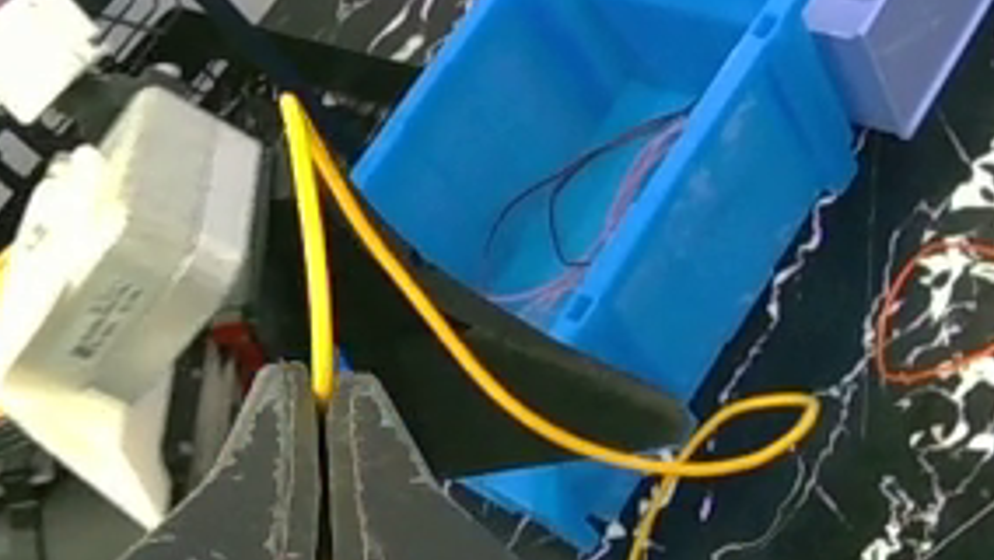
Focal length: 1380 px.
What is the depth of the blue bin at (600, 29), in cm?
60.9
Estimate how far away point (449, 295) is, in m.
0.332
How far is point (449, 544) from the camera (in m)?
0.094
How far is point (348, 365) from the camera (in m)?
0.331
